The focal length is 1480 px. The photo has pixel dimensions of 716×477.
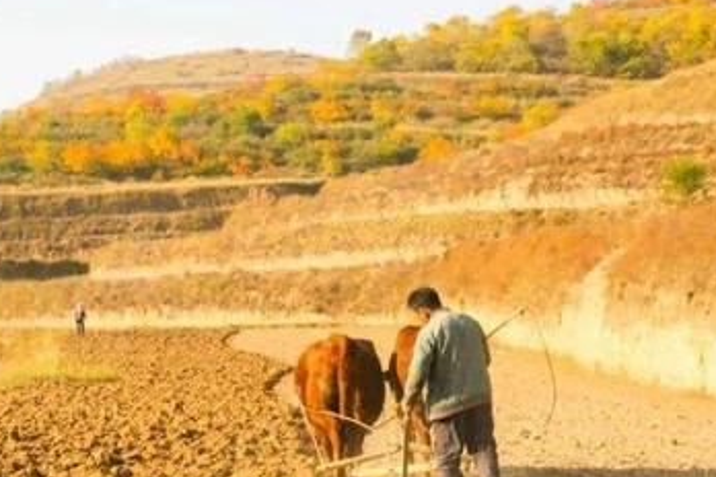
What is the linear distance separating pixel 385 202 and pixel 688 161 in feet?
61.4

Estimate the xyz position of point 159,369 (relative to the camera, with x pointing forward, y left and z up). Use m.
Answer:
(33.64, 4.52, -2.98)

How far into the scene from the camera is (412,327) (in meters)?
15.7

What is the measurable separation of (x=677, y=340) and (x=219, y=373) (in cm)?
969

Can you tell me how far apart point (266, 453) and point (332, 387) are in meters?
2.65

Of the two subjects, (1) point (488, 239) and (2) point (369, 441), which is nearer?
(2) point (369, 441)

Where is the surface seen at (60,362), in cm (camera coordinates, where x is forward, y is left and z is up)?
(3638, 734, -308)

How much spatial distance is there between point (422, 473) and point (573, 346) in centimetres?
1826

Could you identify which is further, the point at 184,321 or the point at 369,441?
the point at 184,321

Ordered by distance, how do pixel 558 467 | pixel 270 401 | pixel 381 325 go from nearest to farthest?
pixel 558 467, pixel 270 401, pixel 381 325

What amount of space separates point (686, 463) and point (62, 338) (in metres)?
39.9

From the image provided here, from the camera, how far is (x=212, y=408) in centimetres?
2306

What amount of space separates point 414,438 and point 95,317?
50.4 metres

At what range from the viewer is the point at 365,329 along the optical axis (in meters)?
47.7

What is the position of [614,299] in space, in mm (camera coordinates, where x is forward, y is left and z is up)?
(30506, -5222, -1237)

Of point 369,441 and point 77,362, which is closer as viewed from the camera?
point 369,441

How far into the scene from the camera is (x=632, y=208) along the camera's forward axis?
51.0m

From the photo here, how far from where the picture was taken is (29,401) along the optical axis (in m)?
26.5

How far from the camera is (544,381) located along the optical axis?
93.9 ft

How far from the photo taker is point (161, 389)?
27.5 metres

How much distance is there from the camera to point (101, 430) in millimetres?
20555

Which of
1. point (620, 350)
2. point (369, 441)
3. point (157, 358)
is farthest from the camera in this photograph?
point (157, 358)

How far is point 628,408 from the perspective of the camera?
23.3 m
